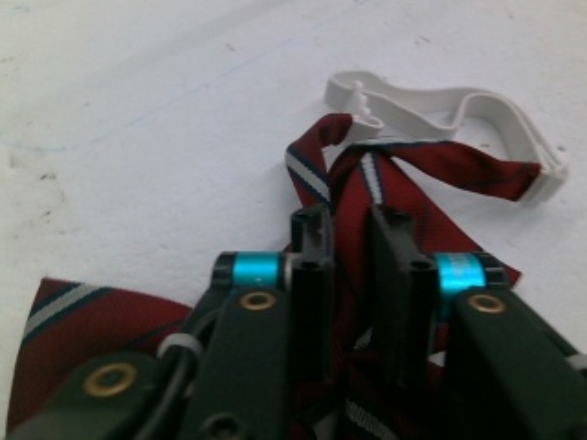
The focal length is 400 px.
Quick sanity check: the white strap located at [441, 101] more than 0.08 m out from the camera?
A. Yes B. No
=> A. Yes
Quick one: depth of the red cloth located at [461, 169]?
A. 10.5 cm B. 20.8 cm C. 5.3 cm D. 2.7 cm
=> A. 10.5 cm
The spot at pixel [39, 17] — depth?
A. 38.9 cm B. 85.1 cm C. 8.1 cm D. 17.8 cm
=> D. 17.8 cm
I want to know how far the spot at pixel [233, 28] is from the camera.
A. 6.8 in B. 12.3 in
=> A. 6.8 in
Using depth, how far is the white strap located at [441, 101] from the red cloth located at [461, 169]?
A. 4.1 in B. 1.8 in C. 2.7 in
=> B. 1.8 in
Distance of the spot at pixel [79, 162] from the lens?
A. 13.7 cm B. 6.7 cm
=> A. 13.7 cm
